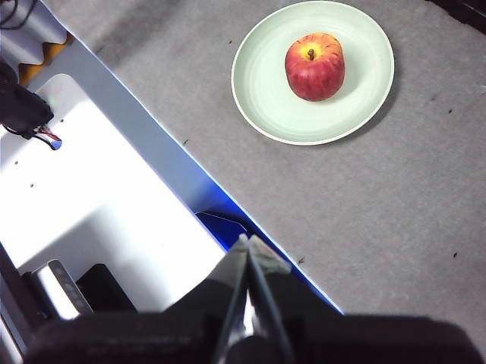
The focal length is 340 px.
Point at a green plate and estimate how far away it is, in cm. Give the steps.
Position in the image: (289, 119)
Endpoints: (231, 72), (392, 72)
Size in pixels = 392 - 231 = 161 px
Actual size ~ 19.8 cm
Depth = focal length * actual size / size in pixels = 340 * 19.8 / 161 = 41.8 cm
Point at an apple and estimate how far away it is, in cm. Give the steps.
Position in the image: (314, 58)
Endpoints: (310, 34), (320, 100)
Size in pixels = sqrt((320 - 310)**2 + (100 - 34)**2) = 67 px
Actual size ~ 7.4 cm
Depth = focal length * actual size / size in pixels = 340 * 7.4 / 67 = 37.6 cm
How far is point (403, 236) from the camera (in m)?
0.379
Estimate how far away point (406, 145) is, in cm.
40.3
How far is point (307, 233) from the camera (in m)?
0.402
